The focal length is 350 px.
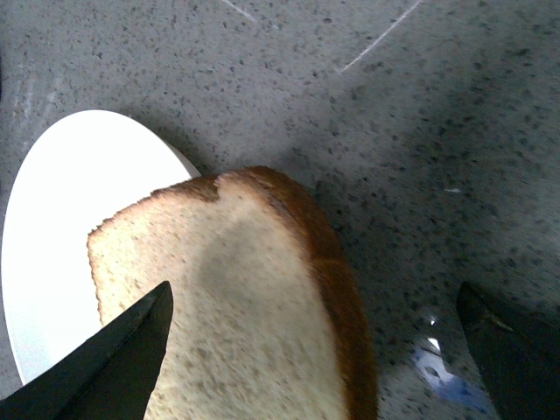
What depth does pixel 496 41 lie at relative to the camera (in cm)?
9.2

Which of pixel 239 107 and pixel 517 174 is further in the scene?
pixel 239 107

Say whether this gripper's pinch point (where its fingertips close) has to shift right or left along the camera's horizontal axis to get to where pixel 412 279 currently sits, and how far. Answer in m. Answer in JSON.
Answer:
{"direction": "right", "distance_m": 0.033}

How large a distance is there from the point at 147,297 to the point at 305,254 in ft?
0.141

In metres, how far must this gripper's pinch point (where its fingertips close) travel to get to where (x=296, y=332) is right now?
0.014

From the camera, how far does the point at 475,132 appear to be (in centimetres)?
9.7

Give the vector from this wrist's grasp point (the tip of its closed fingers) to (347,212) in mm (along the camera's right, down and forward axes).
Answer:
(15, -23, 17)

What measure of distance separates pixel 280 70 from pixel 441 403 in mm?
123

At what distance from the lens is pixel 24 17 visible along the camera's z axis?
22.0cm

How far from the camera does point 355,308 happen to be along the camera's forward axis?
0.086 meters

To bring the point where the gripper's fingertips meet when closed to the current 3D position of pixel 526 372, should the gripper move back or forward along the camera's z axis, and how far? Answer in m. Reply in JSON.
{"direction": "back", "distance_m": 0.024}

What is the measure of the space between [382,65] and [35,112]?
8.78 inches

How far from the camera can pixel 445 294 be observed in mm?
104

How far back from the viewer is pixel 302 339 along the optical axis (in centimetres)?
8.7

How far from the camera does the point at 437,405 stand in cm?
10.7

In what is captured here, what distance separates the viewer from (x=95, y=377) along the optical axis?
0.065 metres

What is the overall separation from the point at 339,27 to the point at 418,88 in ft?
0.111

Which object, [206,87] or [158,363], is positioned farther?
[206,87]

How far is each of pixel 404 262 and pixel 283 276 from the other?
4.3 cm

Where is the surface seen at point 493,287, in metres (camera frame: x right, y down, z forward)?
(0.060, 0.021, 0.097)

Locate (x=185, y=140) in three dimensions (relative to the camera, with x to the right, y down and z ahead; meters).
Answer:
(-0.041, -0.032, 0.153)

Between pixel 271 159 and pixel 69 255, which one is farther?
pixel 69 255

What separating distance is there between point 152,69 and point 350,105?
10.0 cm

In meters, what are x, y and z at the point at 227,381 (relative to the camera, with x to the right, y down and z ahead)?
(-0.017, 0.052, 0.108)

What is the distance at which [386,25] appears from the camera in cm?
10.6

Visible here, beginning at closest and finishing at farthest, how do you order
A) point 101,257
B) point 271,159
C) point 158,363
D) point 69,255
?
1. point 158,363
2. point 271,159
3. point 101,257
4. point 69,255

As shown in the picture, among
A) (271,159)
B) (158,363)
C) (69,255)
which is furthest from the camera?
(69,255)
